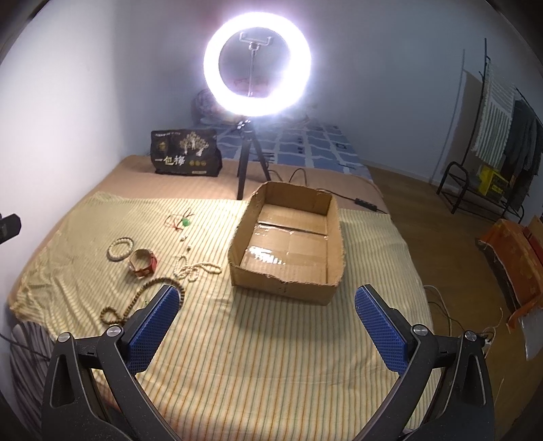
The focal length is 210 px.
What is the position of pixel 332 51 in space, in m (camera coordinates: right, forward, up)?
(0.509, 1.140, 1.348)

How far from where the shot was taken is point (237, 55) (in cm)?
113.9

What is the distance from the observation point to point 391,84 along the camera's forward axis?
1.20 meters

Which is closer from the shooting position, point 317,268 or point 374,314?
point 374,314

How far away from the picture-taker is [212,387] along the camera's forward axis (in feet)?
0.67

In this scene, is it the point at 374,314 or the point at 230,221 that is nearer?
the point at 374,314

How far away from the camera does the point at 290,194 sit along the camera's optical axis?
1.592 ft

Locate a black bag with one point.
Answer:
[185, 158]

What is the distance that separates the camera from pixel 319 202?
47.9cm

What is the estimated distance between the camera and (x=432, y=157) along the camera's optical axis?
1.49 m

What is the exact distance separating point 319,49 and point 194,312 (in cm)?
180.2

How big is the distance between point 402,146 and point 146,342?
2.10m

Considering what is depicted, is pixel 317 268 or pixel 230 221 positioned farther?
pixel 230 221

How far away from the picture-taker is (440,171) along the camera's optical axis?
1.54 meters

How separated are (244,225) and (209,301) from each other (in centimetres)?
15.0

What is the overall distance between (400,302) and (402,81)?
180.1 centimetres

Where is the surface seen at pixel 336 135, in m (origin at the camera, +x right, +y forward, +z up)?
(0.450, 1.224, 0.585)

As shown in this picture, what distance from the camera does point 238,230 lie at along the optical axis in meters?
0.35

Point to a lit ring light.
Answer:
[257, 64]
